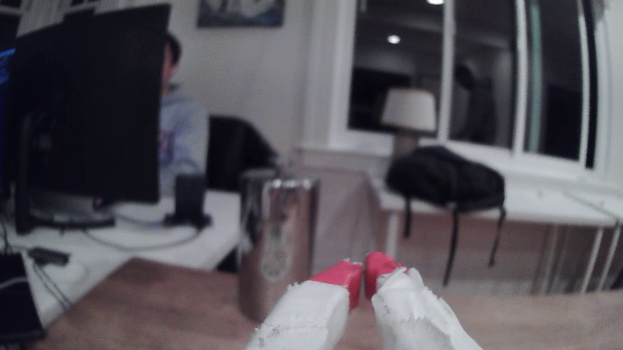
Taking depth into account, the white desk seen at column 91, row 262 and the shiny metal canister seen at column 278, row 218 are 0.358 m apart.
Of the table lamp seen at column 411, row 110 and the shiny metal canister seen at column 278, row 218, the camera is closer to the shiny metal canister.
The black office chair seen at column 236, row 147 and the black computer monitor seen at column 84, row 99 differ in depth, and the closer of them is the black computer monitor.
